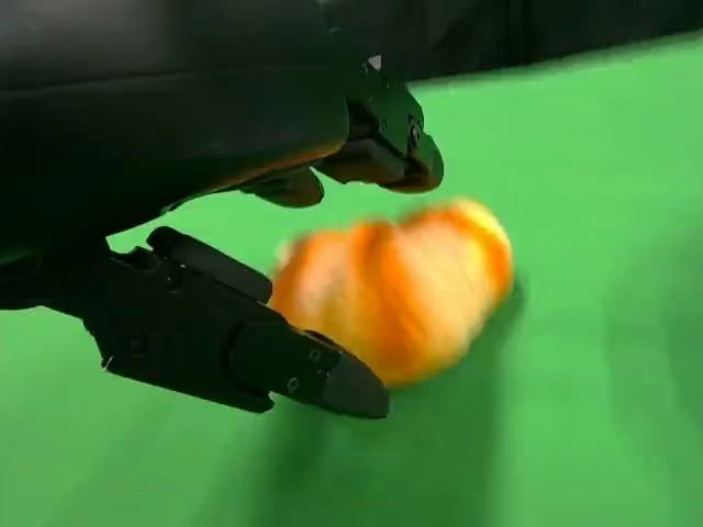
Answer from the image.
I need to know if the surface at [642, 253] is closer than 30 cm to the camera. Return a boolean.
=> True
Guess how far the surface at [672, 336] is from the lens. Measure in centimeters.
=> 14.2 cm.
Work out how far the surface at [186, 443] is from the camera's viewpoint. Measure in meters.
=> 0.171 m.
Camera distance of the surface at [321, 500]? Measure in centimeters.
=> 13.5 cm.
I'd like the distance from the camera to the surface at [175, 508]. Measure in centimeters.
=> 14.8 cm.
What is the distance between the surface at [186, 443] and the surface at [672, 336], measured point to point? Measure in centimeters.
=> 18.1 cm.
